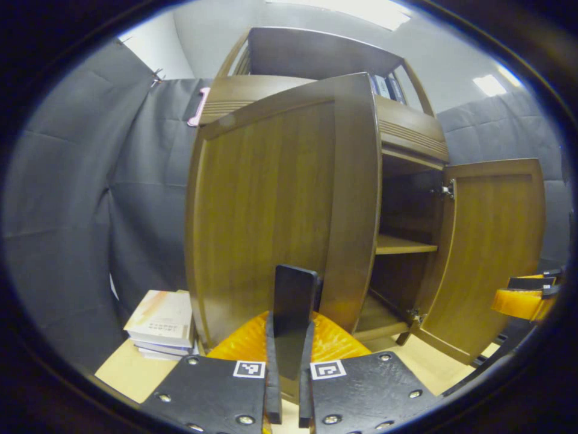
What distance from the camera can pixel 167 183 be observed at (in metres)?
0.755

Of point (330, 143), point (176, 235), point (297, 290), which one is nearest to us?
point (297, 290)

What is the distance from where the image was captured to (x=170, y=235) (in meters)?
0.753

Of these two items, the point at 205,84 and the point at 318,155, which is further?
the point at 205,84

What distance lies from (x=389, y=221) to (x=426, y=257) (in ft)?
0.818

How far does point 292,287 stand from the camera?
0.114 meters

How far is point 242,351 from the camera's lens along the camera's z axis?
0.075 metres

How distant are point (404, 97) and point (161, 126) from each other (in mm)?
1114

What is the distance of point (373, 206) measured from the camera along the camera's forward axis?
4.88 inches

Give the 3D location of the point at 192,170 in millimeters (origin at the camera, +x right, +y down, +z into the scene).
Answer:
(-165, -91, 294)

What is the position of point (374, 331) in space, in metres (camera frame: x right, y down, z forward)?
(0.242, 0.360, 0.409)

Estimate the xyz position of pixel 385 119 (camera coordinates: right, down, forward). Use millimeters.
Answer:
(217, -248, 340)

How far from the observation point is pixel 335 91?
0.435 feet

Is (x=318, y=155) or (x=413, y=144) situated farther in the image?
(x=413, y=144)

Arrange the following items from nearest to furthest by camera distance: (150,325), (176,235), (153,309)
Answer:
(150,325) → (153,309) → (176,235)

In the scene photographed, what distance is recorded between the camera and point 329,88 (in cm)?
13.6

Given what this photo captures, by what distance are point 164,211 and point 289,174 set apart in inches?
32.08

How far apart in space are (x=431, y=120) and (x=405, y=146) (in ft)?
0.606

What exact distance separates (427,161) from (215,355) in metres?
0.537

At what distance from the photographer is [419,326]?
357 millimetres

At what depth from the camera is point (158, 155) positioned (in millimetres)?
731

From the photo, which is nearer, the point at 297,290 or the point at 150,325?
the point at 297,290

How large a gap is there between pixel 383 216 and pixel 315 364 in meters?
0.729
